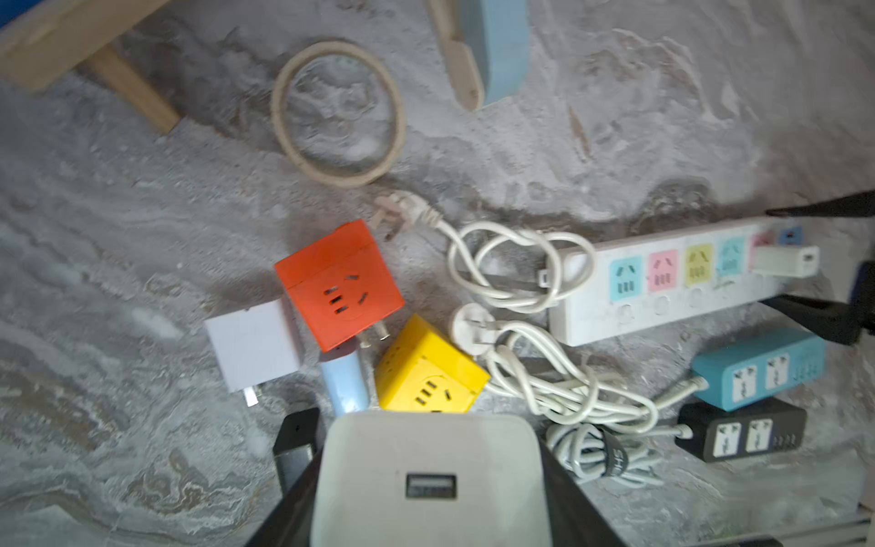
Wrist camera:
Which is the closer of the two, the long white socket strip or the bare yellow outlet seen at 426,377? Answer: the bare yellow outlet
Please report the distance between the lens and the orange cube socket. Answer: 186mm
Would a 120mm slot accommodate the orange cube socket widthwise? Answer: yes
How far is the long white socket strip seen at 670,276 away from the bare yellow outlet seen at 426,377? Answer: 247mm
